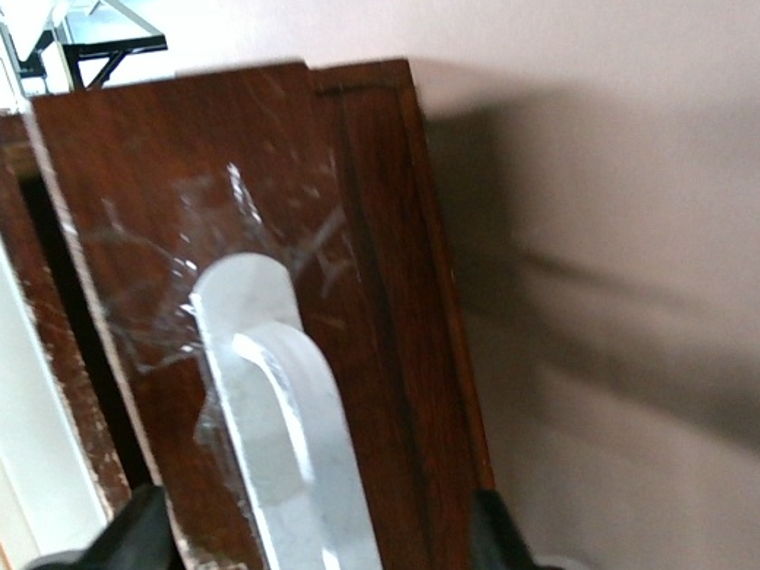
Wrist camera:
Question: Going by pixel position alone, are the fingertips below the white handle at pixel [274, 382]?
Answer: Yes.

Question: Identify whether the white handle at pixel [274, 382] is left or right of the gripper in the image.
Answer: In this image, the white handle at pixel [274, 382] sits on the gripper's left.

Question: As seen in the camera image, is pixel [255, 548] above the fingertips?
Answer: No.

